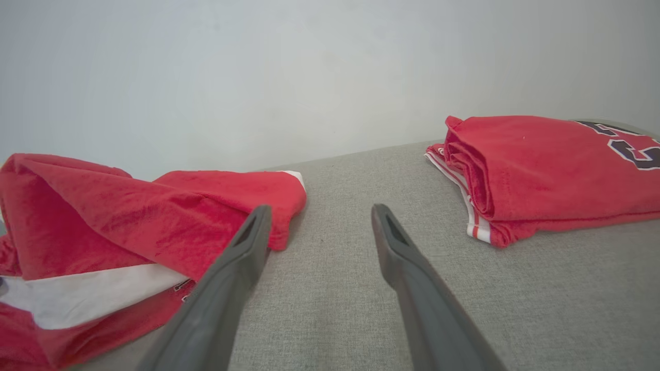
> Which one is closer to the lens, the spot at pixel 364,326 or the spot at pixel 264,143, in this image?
the spot at pixel 364,326
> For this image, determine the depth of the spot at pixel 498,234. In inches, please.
7.3 inches
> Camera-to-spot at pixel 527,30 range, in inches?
16.7 inches
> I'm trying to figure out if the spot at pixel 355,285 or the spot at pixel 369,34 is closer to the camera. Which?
the spot at pixel 355,285
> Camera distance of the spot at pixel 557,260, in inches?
6.8 inches
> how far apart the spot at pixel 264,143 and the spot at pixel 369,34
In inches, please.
12.3 inches
